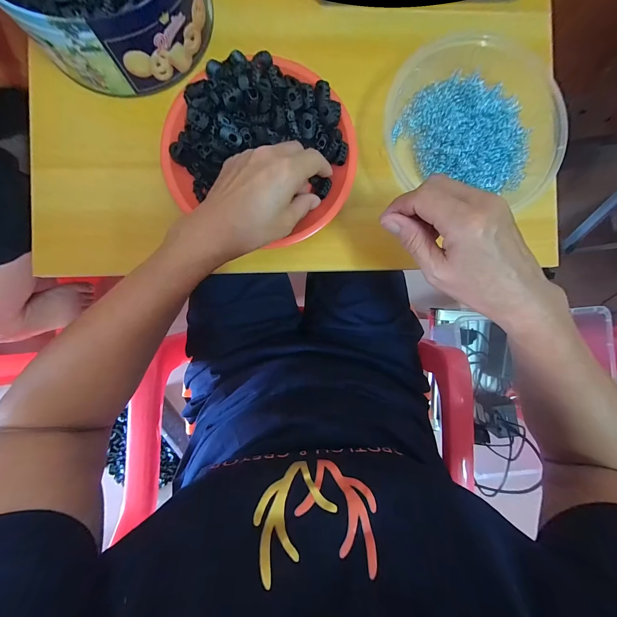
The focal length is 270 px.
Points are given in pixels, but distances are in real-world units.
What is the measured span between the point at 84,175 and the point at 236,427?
35.2 cm

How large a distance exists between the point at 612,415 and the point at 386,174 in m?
0.306

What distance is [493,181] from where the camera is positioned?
0.293 m

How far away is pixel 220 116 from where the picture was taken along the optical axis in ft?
0.878

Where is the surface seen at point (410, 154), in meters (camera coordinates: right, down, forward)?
(0.117, -0.177, 0.312)

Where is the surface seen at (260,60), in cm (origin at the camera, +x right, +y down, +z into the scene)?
(-4.7, -24.6, 26.9)

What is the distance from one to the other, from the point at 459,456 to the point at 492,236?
0.299 metres

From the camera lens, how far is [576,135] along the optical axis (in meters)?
0.832

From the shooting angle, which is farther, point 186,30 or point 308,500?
point 186,30

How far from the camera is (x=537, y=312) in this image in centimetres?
19.5

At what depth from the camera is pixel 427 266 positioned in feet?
0.713

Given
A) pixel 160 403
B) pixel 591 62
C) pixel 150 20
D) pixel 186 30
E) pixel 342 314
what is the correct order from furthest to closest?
1. pixel 591 62
2. pixel 342 314
3. pixel 160 403
4. pixel 186 30
5. pixel 150 20

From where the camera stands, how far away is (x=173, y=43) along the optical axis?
265 millimetres

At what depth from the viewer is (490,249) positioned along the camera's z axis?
0.186m

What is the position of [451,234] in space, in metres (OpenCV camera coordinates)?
(0.102, -0.053, 0.192)

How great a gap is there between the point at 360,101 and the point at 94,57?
268 millimetres

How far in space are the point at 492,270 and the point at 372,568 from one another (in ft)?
0.675

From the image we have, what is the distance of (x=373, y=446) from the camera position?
0.821 ft

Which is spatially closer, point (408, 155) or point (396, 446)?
point (396, 446)

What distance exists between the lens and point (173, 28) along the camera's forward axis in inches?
10.07

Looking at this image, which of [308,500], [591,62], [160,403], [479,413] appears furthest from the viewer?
[591,62]

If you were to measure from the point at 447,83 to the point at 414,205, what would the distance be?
21.2cm

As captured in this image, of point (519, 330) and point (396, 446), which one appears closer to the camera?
point (519, 330)
